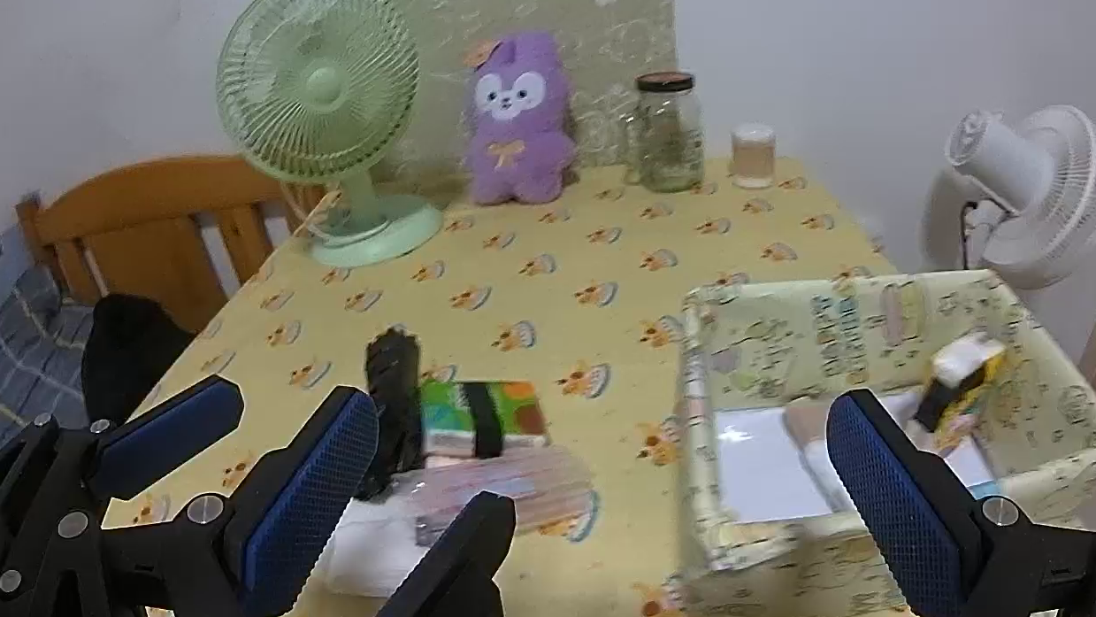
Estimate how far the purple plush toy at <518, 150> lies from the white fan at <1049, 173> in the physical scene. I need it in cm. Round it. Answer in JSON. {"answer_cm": 74}
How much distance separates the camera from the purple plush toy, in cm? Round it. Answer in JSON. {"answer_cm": 66}
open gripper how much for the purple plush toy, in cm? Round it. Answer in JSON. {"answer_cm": 12}
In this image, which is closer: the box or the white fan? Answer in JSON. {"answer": "box"}
